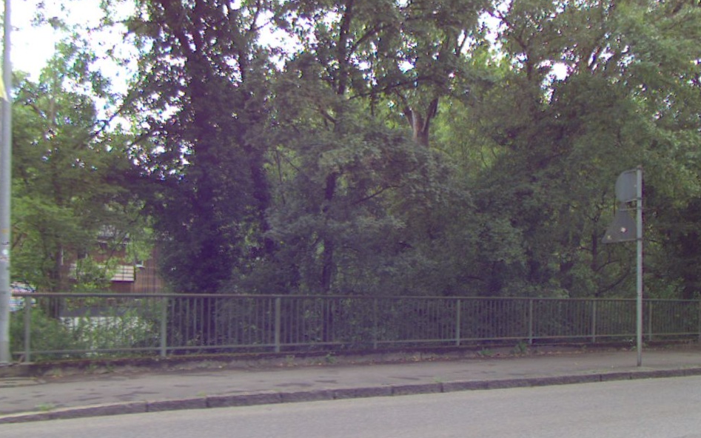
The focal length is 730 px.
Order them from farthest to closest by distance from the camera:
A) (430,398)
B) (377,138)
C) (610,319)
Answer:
(610,319), (377,138), (430,398)

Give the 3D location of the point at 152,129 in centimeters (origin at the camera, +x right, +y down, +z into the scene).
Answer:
(-510, -220, 1858)

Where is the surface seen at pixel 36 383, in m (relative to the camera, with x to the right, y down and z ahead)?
(-4.12, 2.06, 9.09)

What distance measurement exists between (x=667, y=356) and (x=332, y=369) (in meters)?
7.59

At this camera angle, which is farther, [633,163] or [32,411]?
[633,163]

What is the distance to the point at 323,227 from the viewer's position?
43.2ft

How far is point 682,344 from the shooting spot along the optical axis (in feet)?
60.2

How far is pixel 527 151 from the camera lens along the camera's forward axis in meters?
17.2

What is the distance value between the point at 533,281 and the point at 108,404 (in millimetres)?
14437

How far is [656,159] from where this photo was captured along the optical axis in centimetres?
1554

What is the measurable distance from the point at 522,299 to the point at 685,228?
774 cm

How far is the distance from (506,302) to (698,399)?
6081 mm

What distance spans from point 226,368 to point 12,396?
12.3 feet

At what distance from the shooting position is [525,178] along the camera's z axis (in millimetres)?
17005

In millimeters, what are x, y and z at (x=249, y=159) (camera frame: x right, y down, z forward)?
(-2282, -1273, 16301)

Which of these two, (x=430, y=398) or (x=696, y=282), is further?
(x=696, y=282)

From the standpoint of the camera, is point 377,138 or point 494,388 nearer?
point 494,388

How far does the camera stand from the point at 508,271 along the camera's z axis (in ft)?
57.9

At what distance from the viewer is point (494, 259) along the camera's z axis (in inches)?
708

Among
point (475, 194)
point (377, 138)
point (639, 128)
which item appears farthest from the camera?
point (475, 194)

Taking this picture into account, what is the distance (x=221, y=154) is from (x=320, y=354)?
629cm

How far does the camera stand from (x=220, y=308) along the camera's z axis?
48.7 feet

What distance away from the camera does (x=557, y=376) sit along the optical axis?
12182 millimetres
